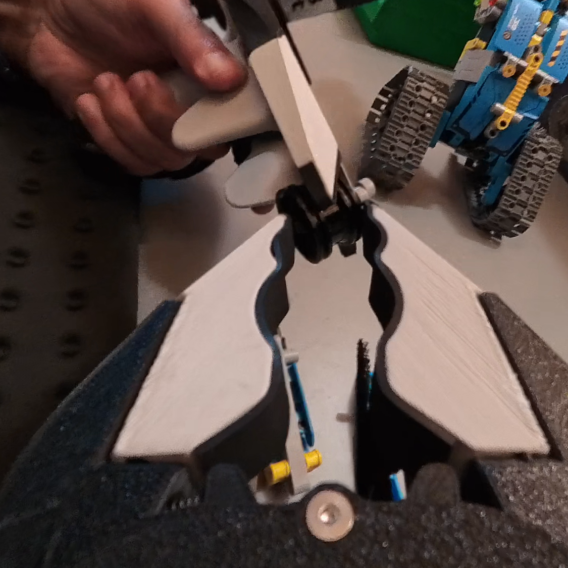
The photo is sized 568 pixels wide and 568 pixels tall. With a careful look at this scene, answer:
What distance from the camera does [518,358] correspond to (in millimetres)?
74

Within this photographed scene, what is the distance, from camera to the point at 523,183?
0.314m

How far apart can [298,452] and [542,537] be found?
0.151 m

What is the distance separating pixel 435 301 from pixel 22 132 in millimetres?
239

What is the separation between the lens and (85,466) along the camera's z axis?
0.067 metres

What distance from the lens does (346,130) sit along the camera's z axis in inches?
14.55

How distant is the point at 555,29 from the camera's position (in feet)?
0.861

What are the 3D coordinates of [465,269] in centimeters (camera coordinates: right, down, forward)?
(15.2, -1.4, 31.9)

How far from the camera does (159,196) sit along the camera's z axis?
26.3cm

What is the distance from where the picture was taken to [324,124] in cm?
14.1

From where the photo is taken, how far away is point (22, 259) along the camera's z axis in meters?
0.197

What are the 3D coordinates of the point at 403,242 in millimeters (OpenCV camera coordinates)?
(34, -12, 110)

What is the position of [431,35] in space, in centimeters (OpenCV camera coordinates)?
(19.1, -32.0, 47.7)

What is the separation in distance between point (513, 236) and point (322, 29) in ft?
1.086

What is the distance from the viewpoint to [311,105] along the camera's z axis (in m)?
0.140
